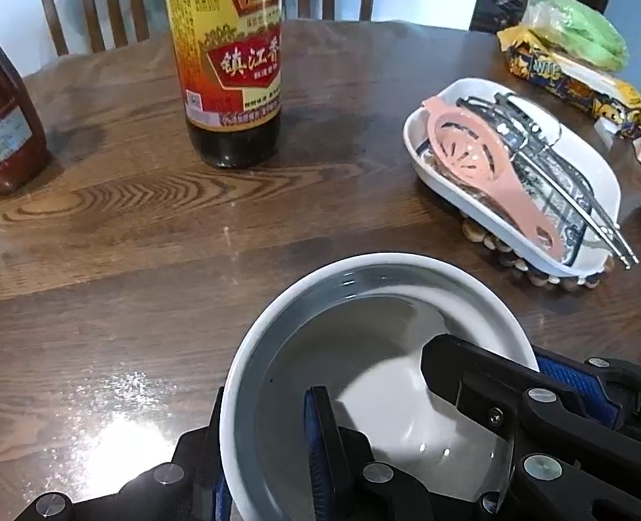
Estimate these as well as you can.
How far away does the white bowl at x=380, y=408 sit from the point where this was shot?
The range from the camera to the white bowl at x=380, y=408 is 12.5 cm.

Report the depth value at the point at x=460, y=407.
From the viewpoint of this photo, the point at x=460, y=407 is 9.4 cm away.

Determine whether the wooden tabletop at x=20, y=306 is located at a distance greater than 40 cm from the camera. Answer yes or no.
no

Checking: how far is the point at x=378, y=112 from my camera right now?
The picture puts the point at x=378, y=112 at a depth of 30.9 cm.

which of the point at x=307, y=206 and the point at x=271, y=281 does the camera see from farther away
Ranking the point at x=307, y=206 and the point at x=271, y=281 by depth, the farther comes out as the point at x=307, y=206.

